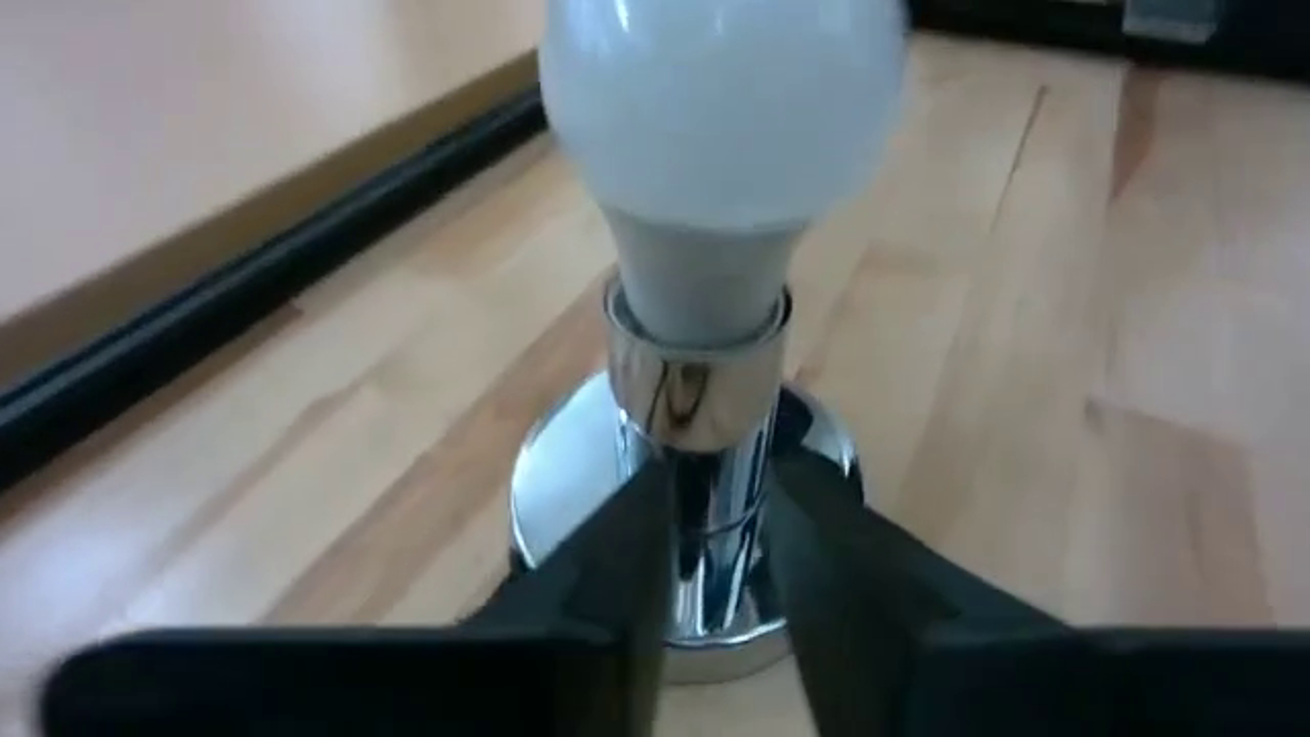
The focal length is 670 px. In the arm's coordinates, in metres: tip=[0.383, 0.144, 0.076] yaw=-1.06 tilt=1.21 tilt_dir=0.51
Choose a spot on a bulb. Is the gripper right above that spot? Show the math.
Bulb: pixel (721, 99)
Going straight down, the gripper lands at: (703, 676)
Error right in the image: about -0.002 m
Error up in the image: about 0.018 m
Image right, in the arm's axes = (cos(yaw), sin(yaw)) = (cos(-1.06), sin(-1.06)) = (0.489, -0.872)
Image up, in the arm's axes = (-sin(yaw), cos(yaw)) = (0.872, 0.489)
Move = error right * image right + error up * image up = -0.002 * (0.489, -0.872) + 0.018 * (0.872, 0.489) = (0.015, 0.011) m
New position = tip + move = (0.383, 0.144) + (0.015, 0.011) = (0.398, 0.155) m
Length of the move = sqrt(0.015^2 + 0.011^2) = 0.019 m
Lined up (within 0.02 m)? 0.019 < 0.02, so yes
